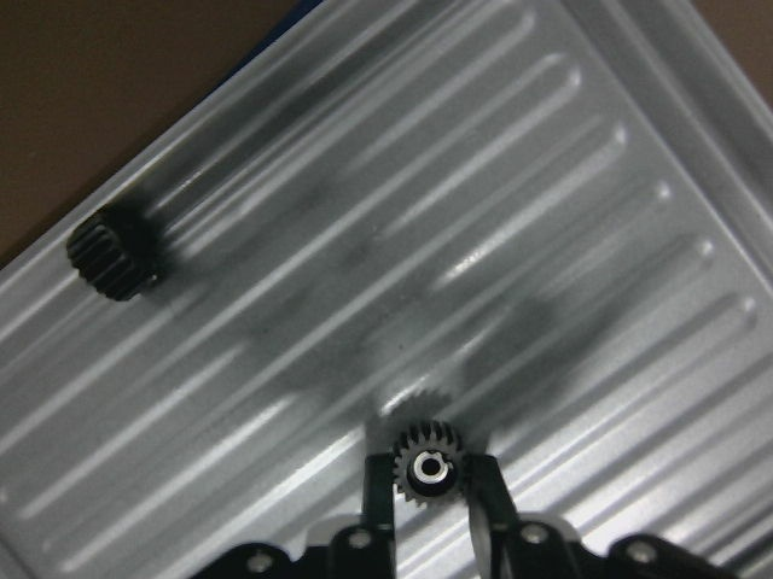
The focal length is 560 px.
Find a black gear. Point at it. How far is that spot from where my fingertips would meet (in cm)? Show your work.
Where the fingertips would meet: pixel (430, 491), depth: about 16.0 cm
Black gear: pixel (428, 451), depth: about 14.9 cm
Ahead = object depth - fingertip depth = 14.9 - 16.0 = -1.1 cm
Right of the fingertips: about -0.1 cm
Down from the fingertips: about -1.4 cm
Total distance = sqrt(ahead^2 + right^2 + down^2) = sqrt((-1.1)^2 + (-0.1)^2 + (-1.4)^2) = 1.8 cm
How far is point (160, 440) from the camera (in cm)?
16.3
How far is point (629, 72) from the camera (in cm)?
14.9
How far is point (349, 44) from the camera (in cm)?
15.2
